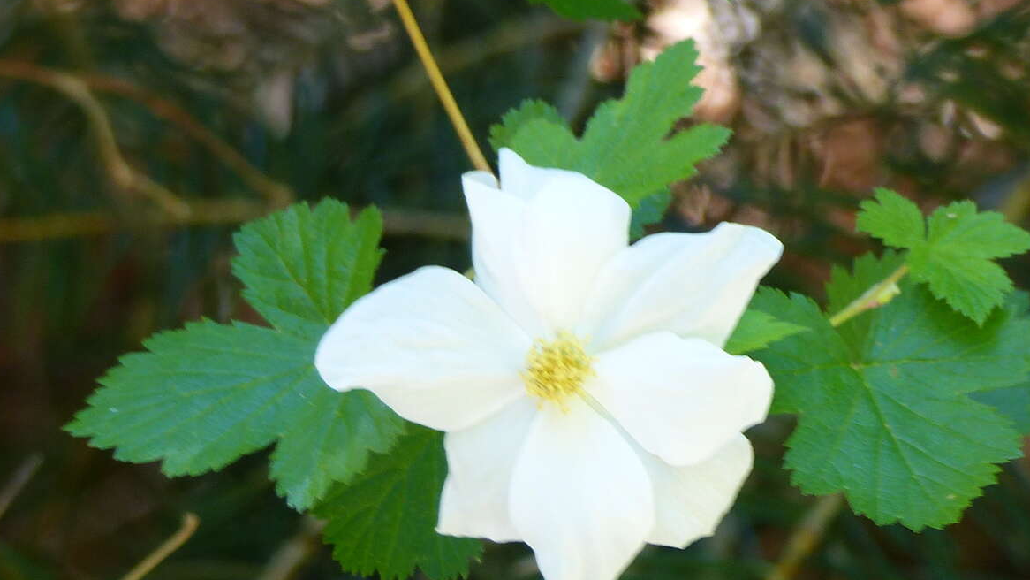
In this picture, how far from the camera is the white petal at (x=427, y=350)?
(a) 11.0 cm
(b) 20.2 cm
(b) 20.2 cm
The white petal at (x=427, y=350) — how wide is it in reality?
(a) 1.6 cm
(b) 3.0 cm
(a) 1.6 cm
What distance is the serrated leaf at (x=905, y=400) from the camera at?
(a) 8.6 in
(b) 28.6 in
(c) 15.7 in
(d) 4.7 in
(a) 8.6 in
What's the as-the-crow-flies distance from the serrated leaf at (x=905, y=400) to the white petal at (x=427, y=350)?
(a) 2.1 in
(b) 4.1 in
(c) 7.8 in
(a) 2.1 in
